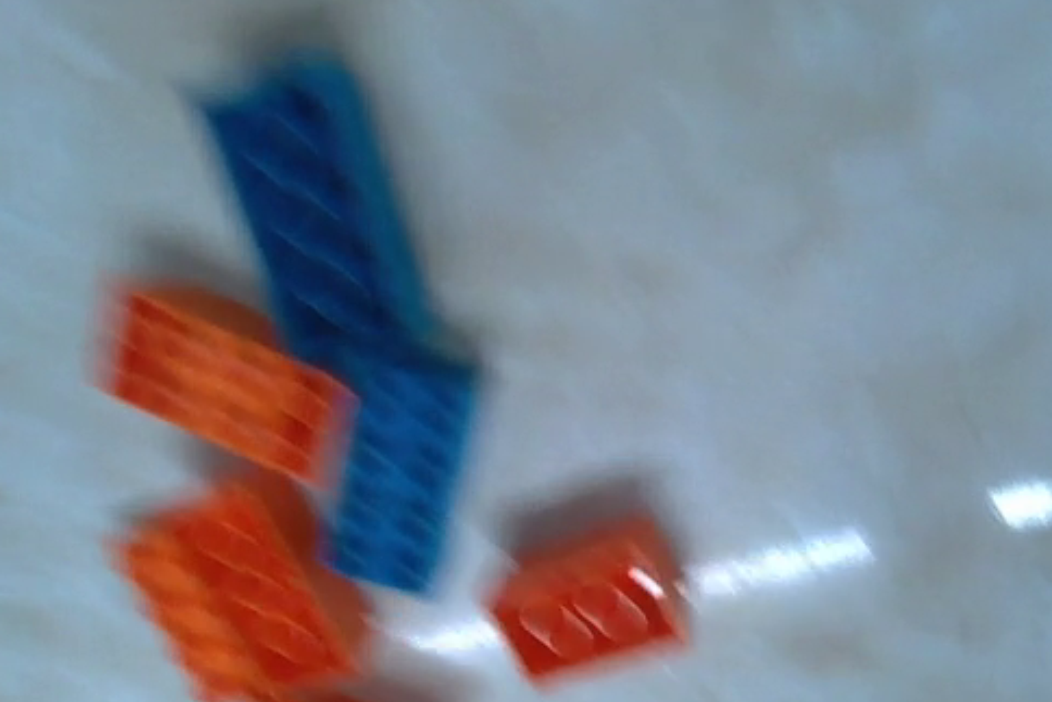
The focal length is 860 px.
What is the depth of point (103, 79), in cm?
21.1
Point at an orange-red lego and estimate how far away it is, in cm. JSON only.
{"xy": [259, 620], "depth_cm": 24.4}
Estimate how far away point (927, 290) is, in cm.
20.6
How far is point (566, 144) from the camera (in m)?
0.203
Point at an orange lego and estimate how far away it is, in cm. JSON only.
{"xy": [198, 359], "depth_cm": 21.5}
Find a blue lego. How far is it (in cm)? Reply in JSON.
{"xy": [416, 418], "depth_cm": 21.4}
